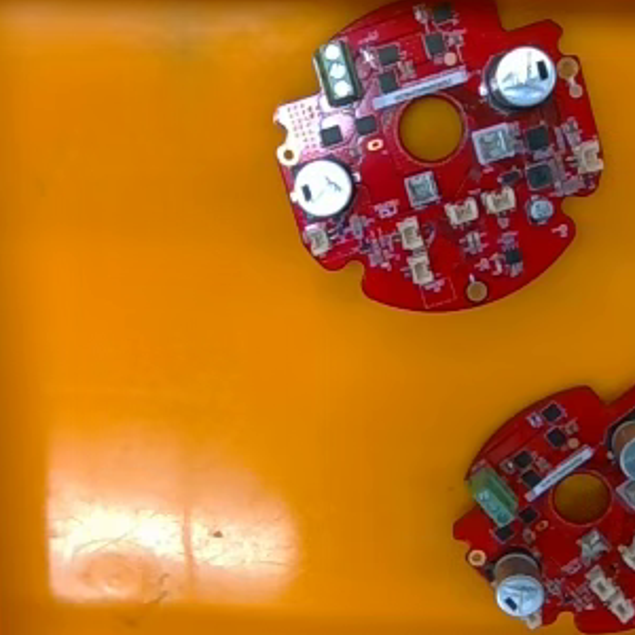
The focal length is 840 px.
Prompt: How far is the yellow bin at (85, 348) located from the red circuit board at (498, 208) in millimetres?
Response: approx 142 millimeters

Prompt: Give me the width of the red circuit board at (498, 208), please. Use millimetres.
Response: Around 91 millimeters across.

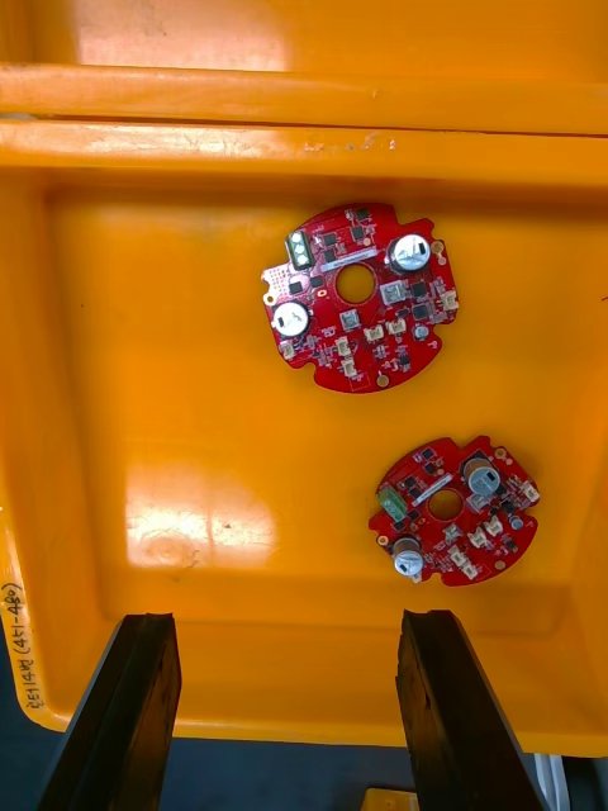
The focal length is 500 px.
Prompt: How far is the yellow bin at (148, 415) located from the circuit board at (412, 280) in millimetres?
Response: approx 158 millimeters

Prompt: Give me the width of the circuit board at (412, 280), please. Use millimetres.
Response: Around 91 millimeters across.

